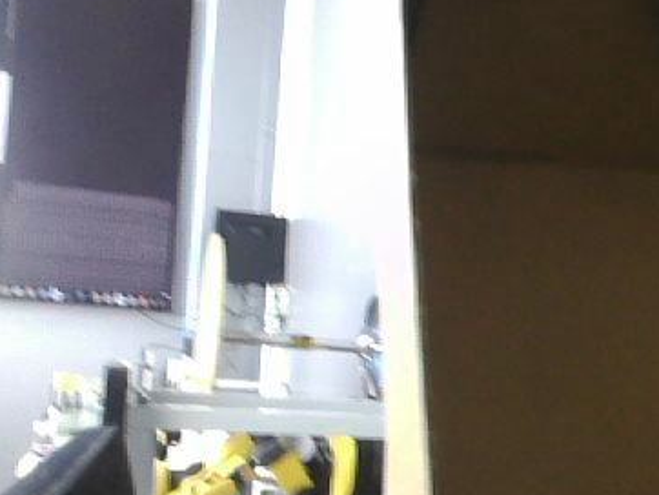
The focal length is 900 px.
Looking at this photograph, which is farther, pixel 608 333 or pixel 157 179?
pixel 157 179

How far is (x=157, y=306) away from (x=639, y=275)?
203.41 inches

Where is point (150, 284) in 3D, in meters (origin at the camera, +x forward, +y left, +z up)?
(5.324, 1.034, -0.217)

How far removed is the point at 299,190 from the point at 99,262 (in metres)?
1.269

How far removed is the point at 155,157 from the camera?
5308 millimetres

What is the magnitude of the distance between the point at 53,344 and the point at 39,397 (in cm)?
30.1

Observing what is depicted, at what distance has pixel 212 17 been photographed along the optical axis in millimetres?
5392

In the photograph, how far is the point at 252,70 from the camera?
5500 mm

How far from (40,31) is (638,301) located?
206.44 inches

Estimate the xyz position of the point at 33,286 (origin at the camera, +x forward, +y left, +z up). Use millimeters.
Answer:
(5149, 1628, -217)

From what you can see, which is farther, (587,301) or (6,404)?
(6,404)

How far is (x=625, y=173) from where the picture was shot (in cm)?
30.7

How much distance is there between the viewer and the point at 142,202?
5299 millimetres

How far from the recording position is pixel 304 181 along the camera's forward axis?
18.522ft

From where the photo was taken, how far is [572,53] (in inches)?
10.11

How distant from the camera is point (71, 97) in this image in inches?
203.17

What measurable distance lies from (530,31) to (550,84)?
26mm

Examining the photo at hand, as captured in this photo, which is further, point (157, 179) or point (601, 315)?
point (157, 179)

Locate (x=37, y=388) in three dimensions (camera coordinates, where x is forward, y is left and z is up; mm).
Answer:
(5175, 1614, -786)

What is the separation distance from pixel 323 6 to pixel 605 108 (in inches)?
214.92

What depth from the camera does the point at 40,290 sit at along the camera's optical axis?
5152mm
